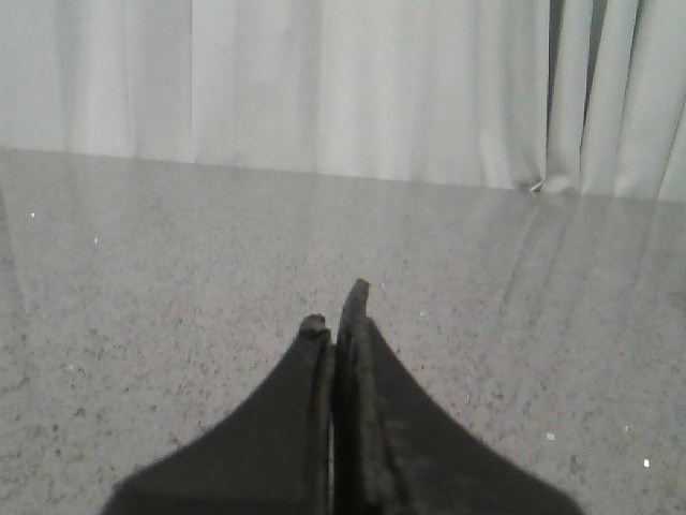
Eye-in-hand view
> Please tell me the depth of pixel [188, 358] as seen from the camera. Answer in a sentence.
It's about 30.2 cm away.
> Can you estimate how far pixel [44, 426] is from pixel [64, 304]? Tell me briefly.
Somewhere around 12.8 cm.
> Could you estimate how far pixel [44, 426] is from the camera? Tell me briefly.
Estimated at 24.2 cm.
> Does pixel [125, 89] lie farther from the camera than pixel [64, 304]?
yes
